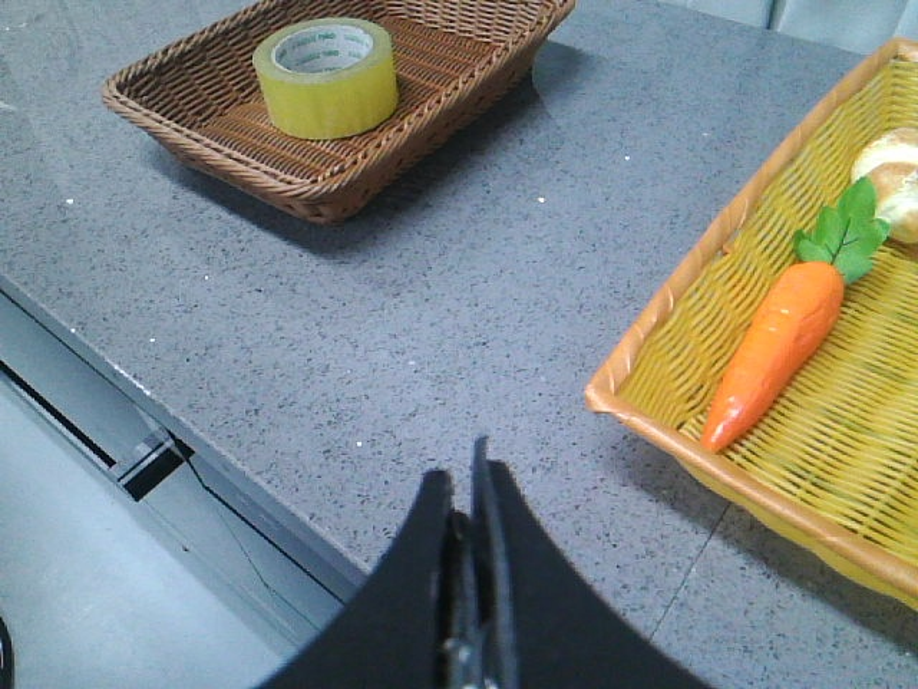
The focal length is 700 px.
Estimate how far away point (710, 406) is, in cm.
37.5
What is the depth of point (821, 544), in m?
0.284
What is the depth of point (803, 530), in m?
0.282
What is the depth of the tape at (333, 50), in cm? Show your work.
True span ≈ 10.4 cm
Edges: (261, 88), (393, 68)
Apparent span = sqrt((393 - 261)^2 + (88 - 68)^2) = 134 px
Distance = focal length * true span / apparent span = 700 * 10.4 / 134 = 54.3 cm
